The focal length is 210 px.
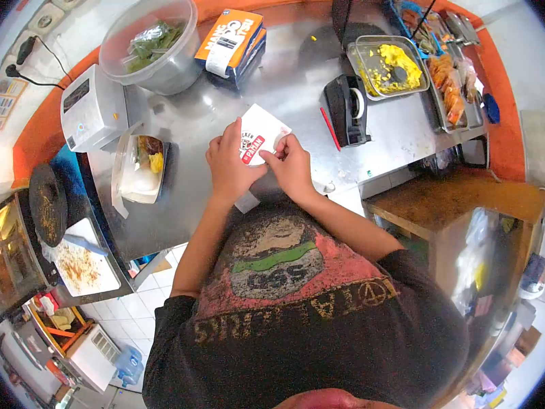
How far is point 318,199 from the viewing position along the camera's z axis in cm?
38.5

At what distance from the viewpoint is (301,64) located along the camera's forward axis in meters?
1.001

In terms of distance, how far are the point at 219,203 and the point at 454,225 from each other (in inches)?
40.78

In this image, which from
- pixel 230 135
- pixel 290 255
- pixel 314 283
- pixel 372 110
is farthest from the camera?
pixel 372 110

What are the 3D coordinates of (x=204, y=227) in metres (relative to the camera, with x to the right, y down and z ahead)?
(-0.132, 0.046, 0.395)

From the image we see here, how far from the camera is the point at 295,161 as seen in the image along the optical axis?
38.5cm

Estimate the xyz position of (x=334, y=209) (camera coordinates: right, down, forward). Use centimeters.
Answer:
(11.6, 1.0, 38.0)

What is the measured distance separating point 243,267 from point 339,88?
479mm

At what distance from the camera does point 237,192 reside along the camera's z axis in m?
0.399

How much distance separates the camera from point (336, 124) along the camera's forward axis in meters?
0.541

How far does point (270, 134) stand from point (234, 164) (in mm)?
104

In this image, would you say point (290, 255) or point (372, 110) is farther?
point (372, 110)

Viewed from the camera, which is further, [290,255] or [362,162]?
[362,162]

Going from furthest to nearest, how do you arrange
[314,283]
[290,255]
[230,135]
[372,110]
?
[372,110]
[230,135]
[290,255]
[314,283]

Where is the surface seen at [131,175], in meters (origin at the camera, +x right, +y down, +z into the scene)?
(-0.429, -0.086, 0.531)

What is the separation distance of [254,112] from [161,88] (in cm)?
29.1

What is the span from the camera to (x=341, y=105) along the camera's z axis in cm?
48.9

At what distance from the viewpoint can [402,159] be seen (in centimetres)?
59.4

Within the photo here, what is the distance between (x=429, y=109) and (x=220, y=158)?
2.558ft

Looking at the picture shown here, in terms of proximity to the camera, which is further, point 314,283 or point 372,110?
point 372,110

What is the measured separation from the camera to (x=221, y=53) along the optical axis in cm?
38.1

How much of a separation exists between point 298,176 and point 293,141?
0.071m

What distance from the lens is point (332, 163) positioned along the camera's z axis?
589 mm
